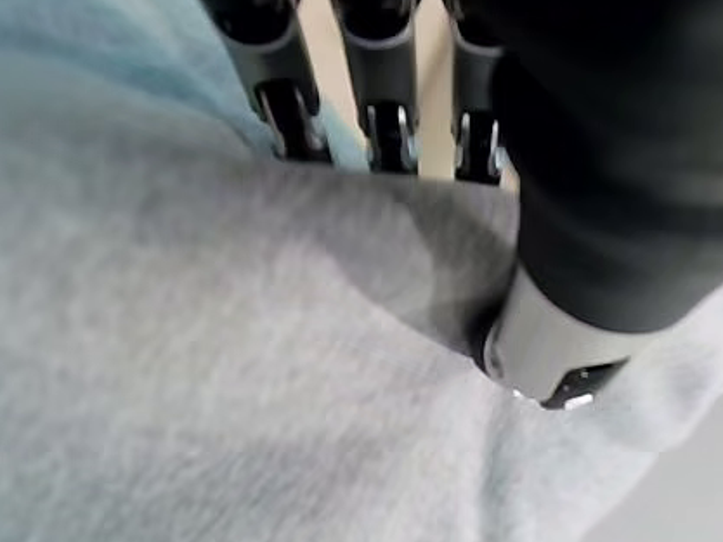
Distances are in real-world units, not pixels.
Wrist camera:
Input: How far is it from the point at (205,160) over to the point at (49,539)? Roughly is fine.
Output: approx 0.08 meters
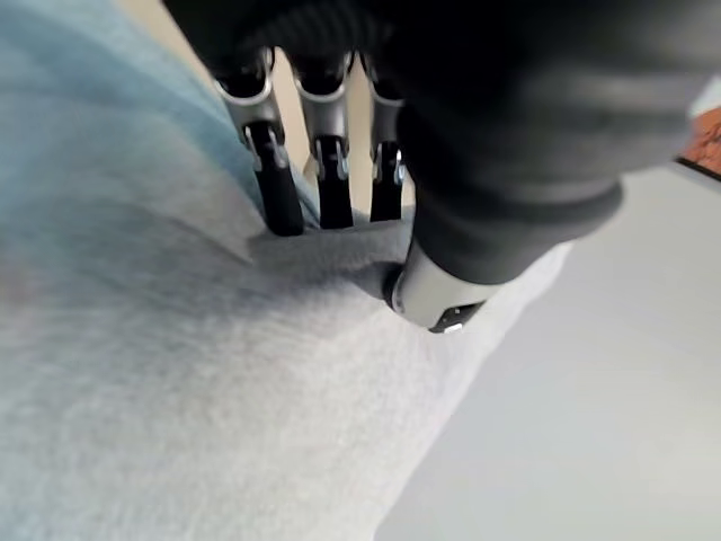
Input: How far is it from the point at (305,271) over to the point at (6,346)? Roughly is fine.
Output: approx 0.08 meters
